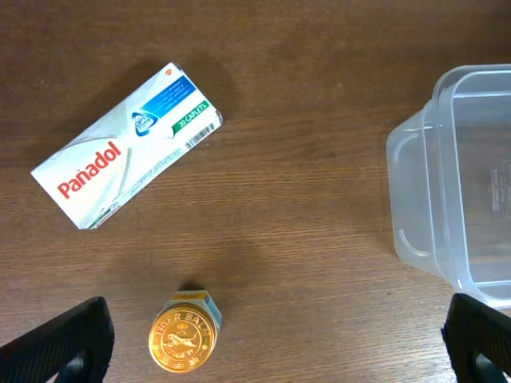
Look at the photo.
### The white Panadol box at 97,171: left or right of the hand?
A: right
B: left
B

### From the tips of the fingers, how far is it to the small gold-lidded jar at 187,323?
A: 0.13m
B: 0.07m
A

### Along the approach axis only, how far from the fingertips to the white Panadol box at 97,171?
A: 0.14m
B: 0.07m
A

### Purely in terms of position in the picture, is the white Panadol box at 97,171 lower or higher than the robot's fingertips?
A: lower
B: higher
B

